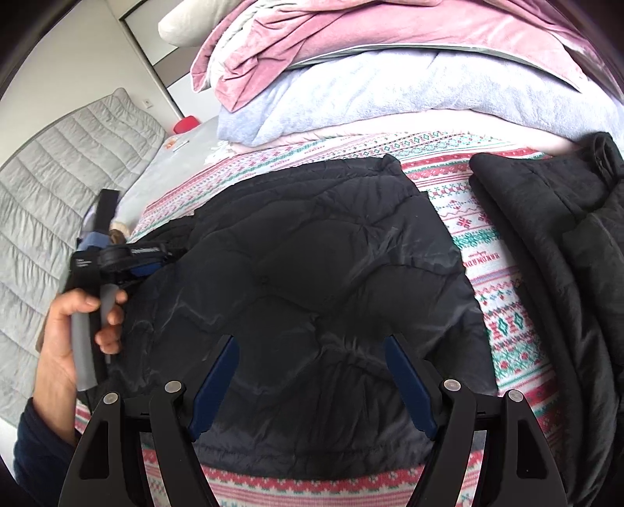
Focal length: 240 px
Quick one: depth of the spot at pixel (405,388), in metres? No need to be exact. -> 0.08 m
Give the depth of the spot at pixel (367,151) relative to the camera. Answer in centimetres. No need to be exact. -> 36 cm
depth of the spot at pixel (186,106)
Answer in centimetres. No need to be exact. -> 160 cm
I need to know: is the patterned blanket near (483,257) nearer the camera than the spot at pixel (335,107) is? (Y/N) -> Y
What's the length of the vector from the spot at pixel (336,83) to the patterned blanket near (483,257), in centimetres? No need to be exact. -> 36 cm
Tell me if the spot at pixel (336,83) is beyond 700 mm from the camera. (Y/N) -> N
